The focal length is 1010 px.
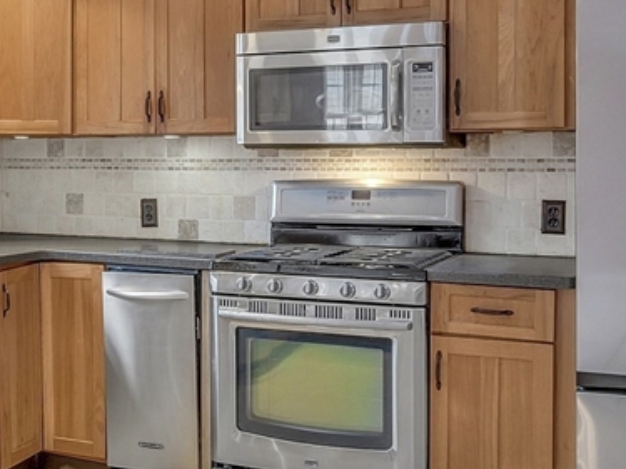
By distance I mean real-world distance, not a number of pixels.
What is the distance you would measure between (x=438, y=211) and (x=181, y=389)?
1.23m

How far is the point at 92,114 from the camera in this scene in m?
4.39

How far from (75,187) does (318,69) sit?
151 centimetres

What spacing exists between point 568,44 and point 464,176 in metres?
0.68

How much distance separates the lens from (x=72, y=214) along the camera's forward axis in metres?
4.84

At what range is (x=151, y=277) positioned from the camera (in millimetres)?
3937

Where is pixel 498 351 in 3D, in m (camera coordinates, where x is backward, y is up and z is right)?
(-3.54, -0.38, 0.59)

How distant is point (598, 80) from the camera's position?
3.13 meters

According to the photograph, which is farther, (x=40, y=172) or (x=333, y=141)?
(x=40, y=172)

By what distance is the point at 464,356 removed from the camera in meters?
3.58

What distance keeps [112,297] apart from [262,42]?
1.18 meters

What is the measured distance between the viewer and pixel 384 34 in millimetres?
3864

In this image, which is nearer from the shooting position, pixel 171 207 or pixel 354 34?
pixel 354 34

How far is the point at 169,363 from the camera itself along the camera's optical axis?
12.9 ft

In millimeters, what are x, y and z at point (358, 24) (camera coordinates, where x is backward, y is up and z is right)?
(-3993, 828, 170)

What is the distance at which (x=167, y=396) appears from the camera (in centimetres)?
395

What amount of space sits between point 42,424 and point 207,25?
181cm

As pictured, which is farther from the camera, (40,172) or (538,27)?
(40,172)

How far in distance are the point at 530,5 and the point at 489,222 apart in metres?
0.87

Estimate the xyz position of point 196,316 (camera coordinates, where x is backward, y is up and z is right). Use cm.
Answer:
(-391, -31, -45)

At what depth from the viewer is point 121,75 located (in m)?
4.35
